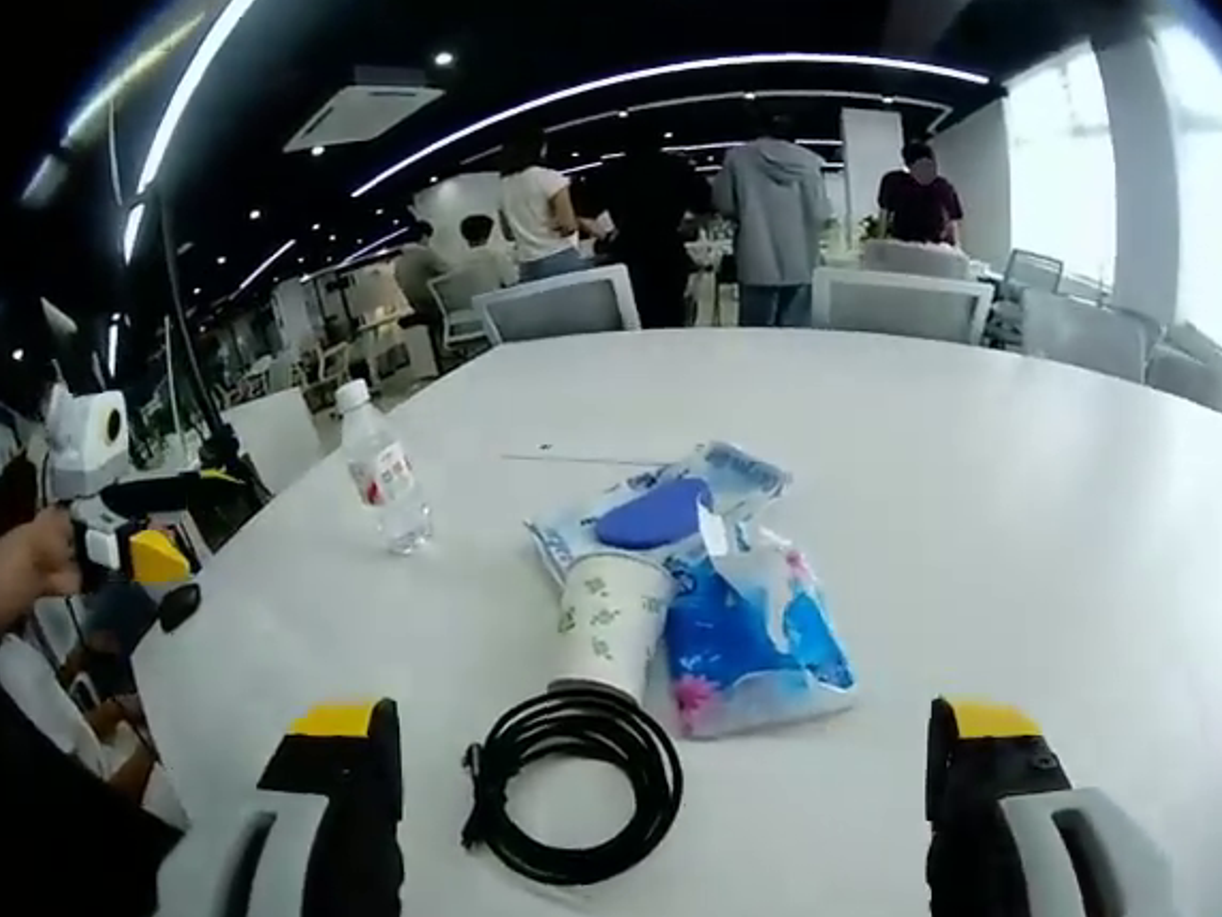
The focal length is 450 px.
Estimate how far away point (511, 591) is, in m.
0.362
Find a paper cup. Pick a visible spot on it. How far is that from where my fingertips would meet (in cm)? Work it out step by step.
Where the fingertips would meet: at (690, 689), depth ≈ 12.8 cm
Paper cup: at (618, 593), depth ≈ 25.5 cm
Forward = object depth − fingertip depth = 25.5 − 12.8 = 12.7 cm
Right of the fingertips ≈ -3.1 cm
Down from the fingertips ≈ -0.5 cm
Total distance = √(forward² + right² + down²) = √(12.7² + (-3.1)² + (-0.5)²) = 13.1 cm
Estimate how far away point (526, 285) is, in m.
1.055
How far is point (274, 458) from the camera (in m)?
1.628
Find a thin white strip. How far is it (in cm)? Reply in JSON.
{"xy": [409, 163], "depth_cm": 352.4}
